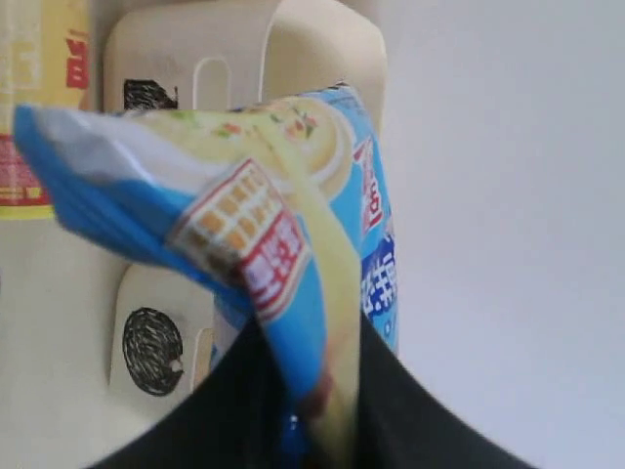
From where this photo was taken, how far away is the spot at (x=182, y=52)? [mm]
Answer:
315 mm
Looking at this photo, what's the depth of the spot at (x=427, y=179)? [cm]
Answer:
50.3 cm
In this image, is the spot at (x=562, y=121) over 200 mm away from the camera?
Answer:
Yes
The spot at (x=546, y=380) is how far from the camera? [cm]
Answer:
48.4 cm
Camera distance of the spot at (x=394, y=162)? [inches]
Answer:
20.3 in
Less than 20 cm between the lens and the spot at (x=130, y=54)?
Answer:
No
